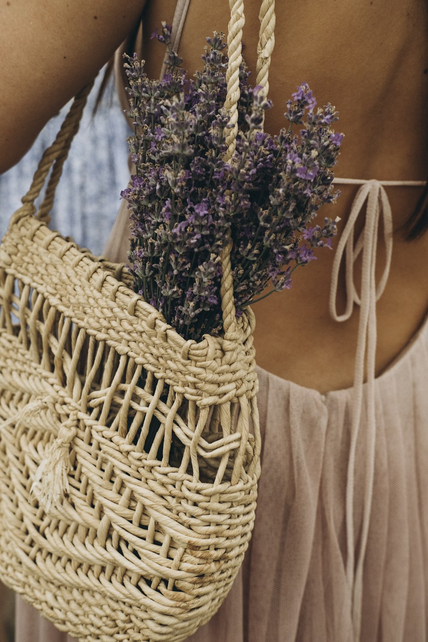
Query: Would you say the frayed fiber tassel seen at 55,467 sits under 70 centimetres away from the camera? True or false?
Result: True.
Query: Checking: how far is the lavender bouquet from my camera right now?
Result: It's 40.4 centimetres away.
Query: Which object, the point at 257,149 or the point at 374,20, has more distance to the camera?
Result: The point at 374,20 is the more distant one.
